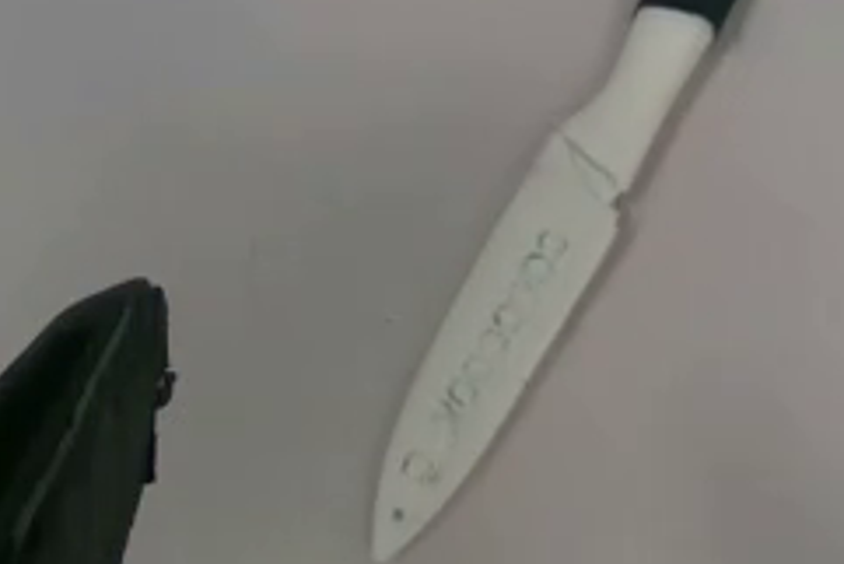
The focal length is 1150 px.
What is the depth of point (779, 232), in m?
0.299
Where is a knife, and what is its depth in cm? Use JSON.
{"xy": [551, 236], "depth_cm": 29.5}
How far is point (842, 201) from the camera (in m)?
0.299
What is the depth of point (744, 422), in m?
0.290
